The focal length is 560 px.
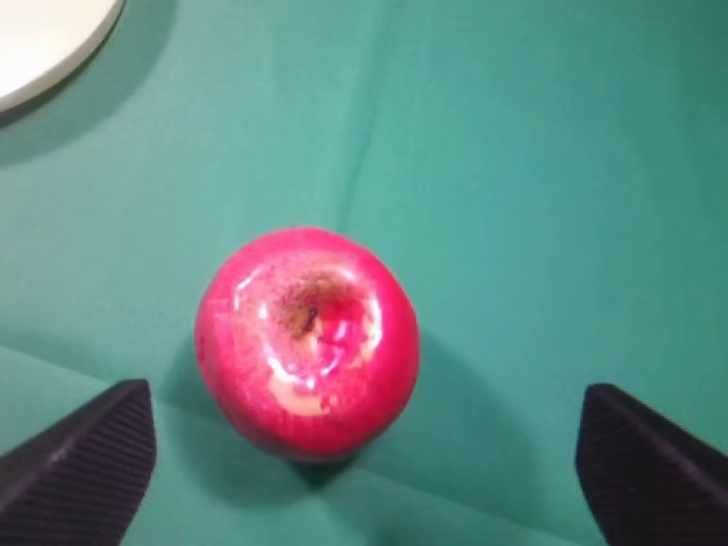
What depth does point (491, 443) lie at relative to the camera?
0.843ft

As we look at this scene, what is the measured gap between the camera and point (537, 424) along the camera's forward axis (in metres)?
0.261

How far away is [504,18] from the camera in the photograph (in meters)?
0.347

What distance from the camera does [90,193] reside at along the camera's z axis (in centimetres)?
28.7

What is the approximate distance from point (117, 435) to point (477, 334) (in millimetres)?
199

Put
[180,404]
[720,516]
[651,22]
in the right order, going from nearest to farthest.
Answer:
[720,516], [180,404], [651,22]

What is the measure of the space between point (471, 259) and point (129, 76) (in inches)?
8.37

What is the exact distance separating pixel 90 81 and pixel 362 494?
25.8 centimetres

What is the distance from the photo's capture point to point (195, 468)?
0.245 metres

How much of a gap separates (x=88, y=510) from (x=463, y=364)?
198 mm

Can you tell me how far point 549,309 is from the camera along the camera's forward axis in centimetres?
28.2

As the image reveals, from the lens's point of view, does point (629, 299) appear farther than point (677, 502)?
Yes

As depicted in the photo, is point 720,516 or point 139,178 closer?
point 720,516

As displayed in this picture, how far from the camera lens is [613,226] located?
0.301 meters

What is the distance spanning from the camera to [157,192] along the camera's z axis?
28.9 cm

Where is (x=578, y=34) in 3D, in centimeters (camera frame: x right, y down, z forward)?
(13.2, -14.0, 34.6)

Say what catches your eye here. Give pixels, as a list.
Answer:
- apple (308, 339)

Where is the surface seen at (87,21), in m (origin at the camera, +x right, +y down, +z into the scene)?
(-0.153, -0.135, 0.314)
